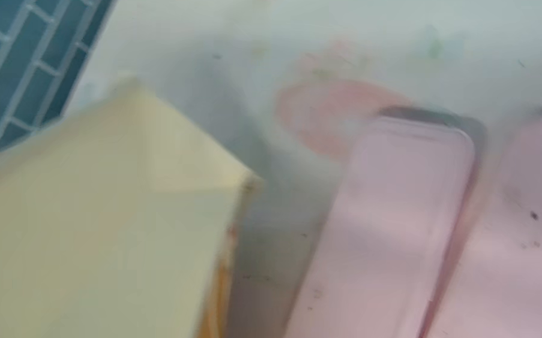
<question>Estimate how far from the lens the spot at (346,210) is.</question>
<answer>around 30.5 centimeters</answer>
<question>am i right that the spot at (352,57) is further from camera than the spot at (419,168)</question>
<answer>yes</answer>
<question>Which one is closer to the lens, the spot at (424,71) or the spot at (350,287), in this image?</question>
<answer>the spot at (350,287)</answer>
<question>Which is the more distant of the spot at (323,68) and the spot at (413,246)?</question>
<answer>the spot at (323,68)</answer>
